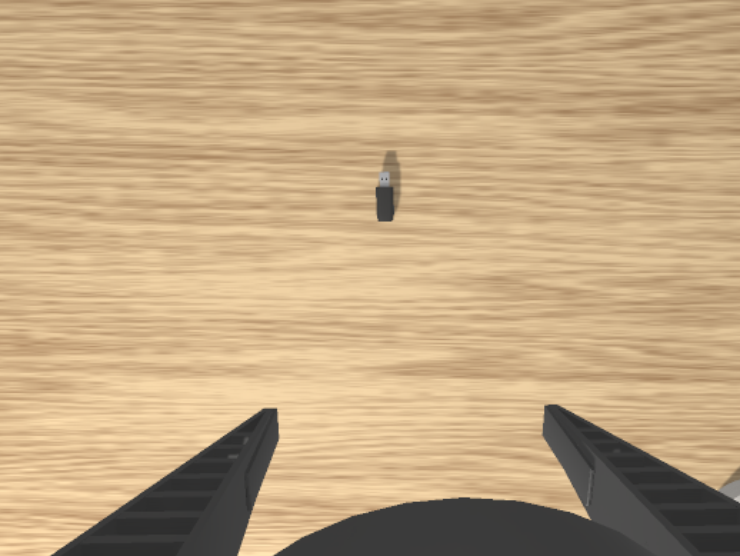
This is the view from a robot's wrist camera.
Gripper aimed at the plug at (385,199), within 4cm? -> No.
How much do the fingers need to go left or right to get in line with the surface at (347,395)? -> 4.1cm to the left.
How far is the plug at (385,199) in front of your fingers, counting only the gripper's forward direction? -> 26.6cm.
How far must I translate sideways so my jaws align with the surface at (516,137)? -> 10.4cm to the right.
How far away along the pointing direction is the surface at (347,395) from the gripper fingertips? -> 27.6cm.
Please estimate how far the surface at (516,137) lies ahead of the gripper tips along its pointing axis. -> 27.4cm.
